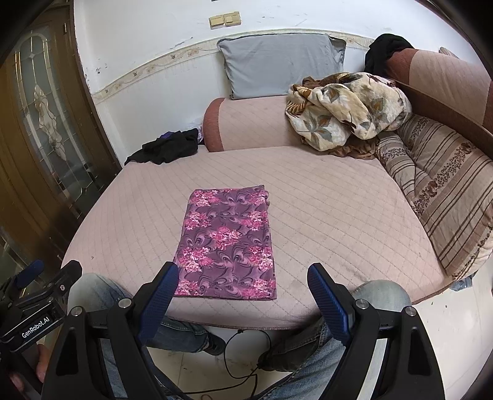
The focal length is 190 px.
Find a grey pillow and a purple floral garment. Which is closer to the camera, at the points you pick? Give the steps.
Grey pillow: at (262, 64), depth: about 67.1 cm
Purple floral garment: at (223, 257), depth: about 36.8 cm
Compare the depths: 36.8 < 67.1
Answer: purple floral garment
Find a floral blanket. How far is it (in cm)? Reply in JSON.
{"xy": [363, 104], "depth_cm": 46.5}
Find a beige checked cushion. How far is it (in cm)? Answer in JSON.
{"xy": [339, 213], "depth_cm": 43.4}
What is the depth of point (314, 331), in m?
0.271
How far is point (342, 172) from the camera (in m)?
0.552
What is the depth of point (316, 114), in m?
0.606
